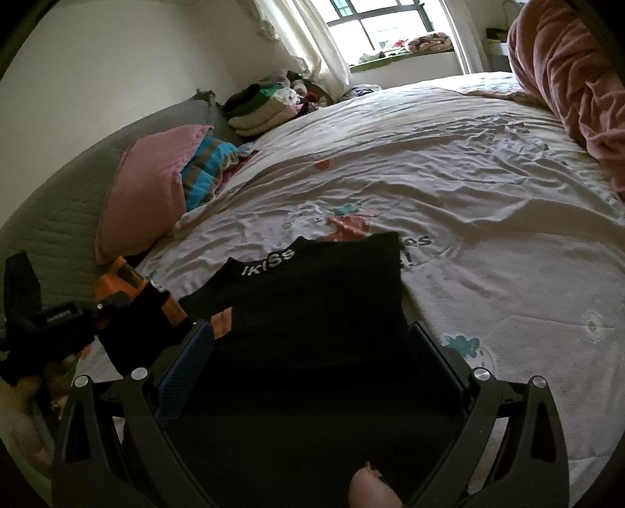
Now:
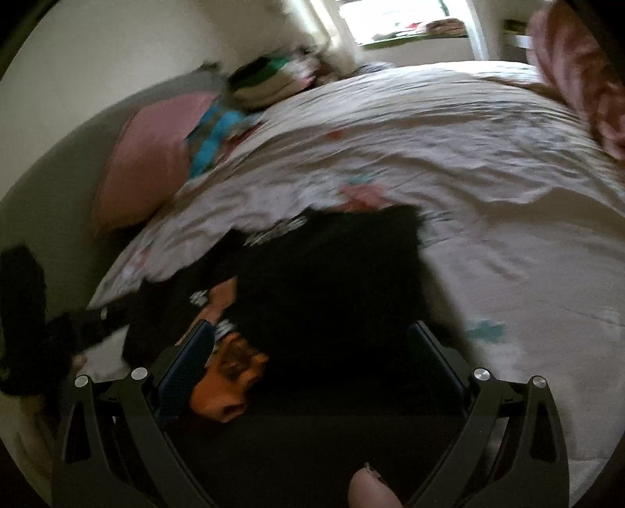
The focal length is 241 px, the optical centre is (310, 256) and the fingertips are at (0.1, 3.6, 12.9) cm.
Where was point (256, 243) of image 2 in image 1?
[252, 273]
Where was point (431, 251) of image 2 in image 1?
[410, 275]
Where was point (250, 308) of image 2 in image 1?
[249, 330]
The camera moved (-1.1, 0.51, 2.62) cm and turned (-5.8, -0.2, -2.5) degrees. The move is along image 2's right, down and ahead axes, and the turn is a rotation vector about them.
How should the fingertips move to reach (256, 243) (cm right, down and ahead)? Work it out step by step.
Same point in image 1: (252, 273)
Lens distortion: small
Corrected for the turn = (252, 273) rotated by (5.8, 0.2, 2.5) degrees = (253, 246)
Parallax in x = 253 - 256 = -3 px, too small to triangulate
Depth by eye: about 34.2 cm
Right of the camera: about -7.8 cm
Down from the camera: about -2.0 cm
From the fingertips = (right, down, depth) - fingertips = (-7.8, -2.0, 34.2) - (0.1, 3.6, 12.9) = (-7.9, -5.6, 21.3) cm
Is that point where the fingertips would close? no
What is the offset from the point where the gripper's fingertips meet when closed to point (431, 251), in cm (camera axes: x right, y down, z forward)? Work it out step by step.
Same point in image 1: (410, 275)
Lens distortion: too large to triangulate
Depth by eye: about 22.0 cm
Right of the camera: about 12.2 cm
Down from the camera: about -0.5 cm
From the fingertips = (right, down, depth) - fingertips = (12.2, -0.5, 22.0) - (0.1, 3.6, 12.9) = (12.1, -4.1, 9.1) cm
Is that point where the fingertips would close? no
